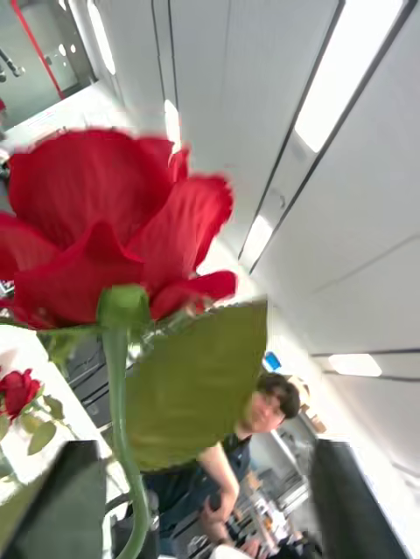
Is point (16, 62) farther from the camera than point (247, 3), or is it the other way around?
Point (16, 62) is the farther one.
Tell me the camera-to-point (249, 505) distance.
It's roughly 3.63 m from the lens.
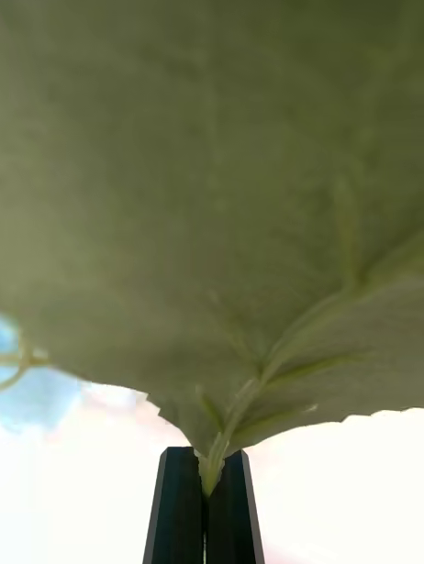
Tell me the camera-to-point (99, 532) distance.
It's roughly 0.16 m from the lens.
